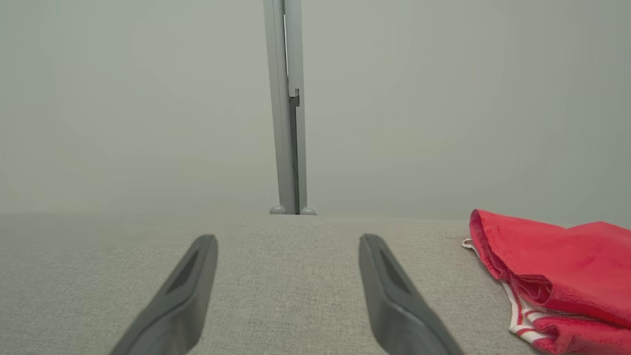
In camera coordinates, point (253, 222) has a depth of 44.7 cm.
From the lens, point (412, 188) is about 75.2 cm away.
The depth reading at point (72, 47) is 74.2 cm.
